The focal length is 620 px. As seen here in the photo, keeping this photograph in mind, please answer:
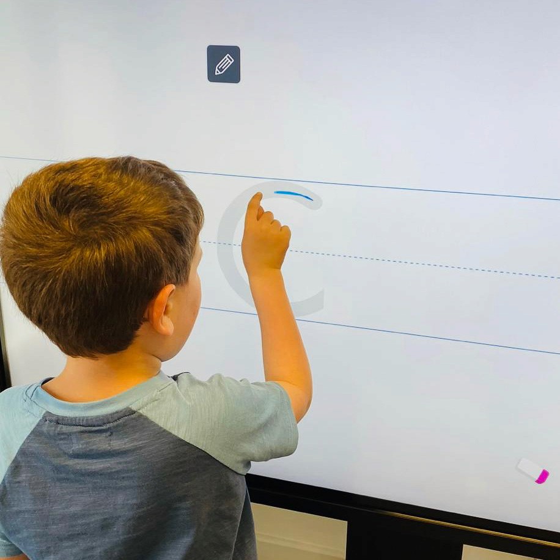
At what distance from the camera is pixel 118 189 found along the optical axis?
46cm

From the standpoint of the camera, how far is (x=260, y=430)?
20.7 inches

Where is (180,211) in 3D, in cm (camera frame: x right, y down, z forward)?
(-8, -5, 49)

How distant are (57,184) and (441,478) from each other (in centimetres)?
58

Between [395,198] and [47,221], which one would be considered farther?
[395,198]

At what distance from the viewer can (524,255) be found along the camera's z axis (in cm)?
65

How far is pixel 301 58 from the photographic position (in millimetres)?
650

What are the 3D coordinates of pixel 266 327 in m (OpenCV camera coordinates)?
(-0.01, 0.05, 0.61)

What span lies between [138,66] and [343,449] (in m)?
0.53

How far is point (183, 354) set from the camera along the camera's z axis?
2.70 feet

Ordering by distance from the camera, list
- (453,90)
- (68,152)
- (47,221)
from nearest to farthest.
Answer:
1. (47,221)
2. (453,90)
3. (68,152)

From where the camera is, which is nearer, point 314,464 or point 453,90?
point 453,90

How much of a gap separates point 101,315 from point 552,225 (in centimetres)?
45

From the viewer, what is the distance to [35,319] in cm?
50

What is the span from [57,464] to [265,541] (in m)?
0.66

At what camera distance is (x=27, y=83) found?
2.47 feet

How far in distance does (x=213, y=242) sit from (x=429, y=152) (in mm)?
276

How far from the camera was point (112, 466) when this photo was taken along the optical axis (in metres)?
0.48

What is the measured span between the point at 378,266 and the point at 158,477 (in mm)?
341

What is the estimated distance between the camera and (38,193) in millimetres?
459

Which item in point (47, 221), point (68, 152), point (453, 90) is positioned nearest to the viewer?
point (47, 221)

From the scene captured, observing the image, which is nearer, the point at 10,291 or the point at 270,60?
the point at 10,291

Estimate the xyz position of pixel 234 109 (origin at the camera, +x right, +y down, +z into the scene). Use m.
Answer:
(-0.05, -0.19, 0.69)
